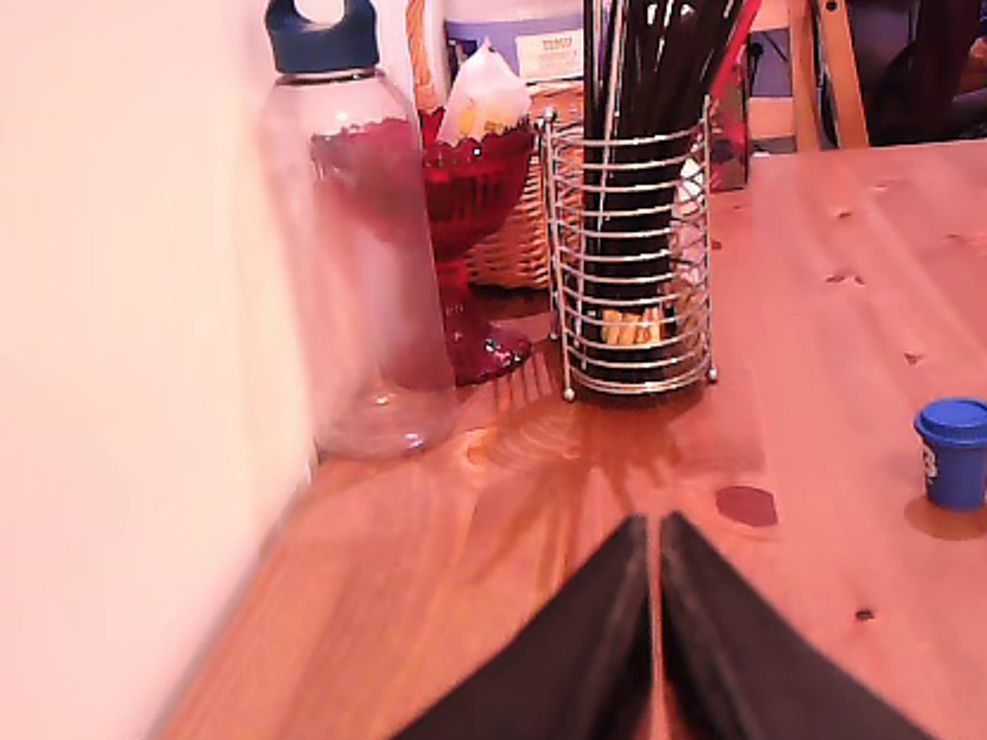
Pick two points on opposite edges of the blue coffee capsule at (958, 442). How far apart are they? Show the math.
Actual size ≈ 5.5 cm
Edges: (958, 397), (958, 511)
Size in the image = 511 − 397 = 114 px
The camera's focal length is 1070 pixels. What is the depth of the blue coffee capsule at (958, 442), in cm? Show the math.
Distance from the camera = focal length × actual size / size in the image = 1070 × 5.5 / 114 = 51.6 cm
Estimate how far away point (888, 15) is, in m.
1.724
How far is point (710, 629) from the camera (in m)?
0.097
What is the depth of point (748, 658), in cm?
9.1
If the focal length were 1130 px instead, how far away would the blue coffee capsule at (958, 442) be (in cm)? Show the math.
Distance from the camera = focal length × actual size / size in the image = 1130 × 5.5 / 114 = 54.5 cm
